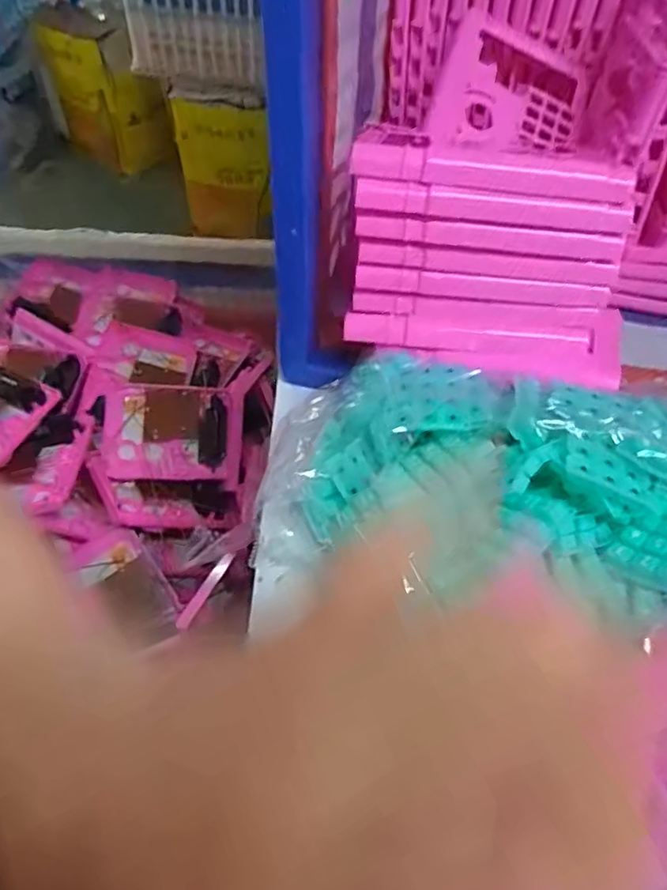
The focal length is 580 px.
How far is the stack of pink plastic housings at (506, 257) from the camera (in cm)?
36.8
